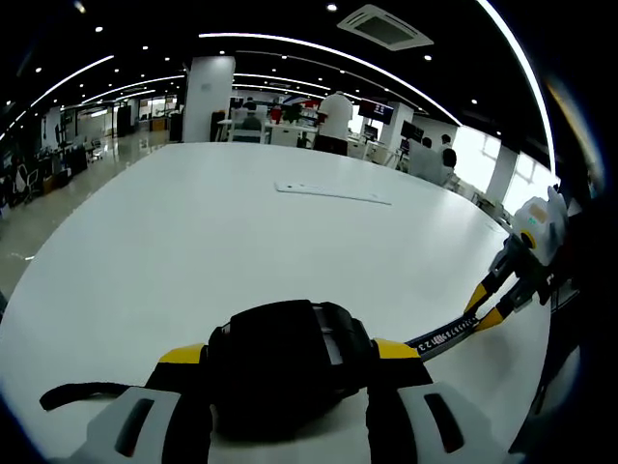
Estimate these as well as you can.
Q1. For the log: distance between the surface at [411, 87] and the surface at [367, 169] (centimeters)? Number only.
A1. 518.6

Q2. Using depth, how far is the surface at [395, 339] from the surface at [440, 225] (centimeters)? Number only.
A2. 37.8

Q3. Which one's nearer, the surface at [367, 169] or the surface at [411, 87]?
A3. surface at [367, 169]

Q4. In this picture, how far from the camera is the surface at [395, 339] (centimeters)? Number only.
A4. 16.1

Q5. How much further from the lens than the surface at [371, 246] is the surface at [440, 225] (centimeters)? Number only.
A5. 12.7

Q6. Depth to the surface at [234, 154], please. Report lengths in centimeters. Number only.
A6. 58.2

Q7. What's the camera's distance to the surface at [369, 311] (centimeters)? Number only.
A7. 18.6

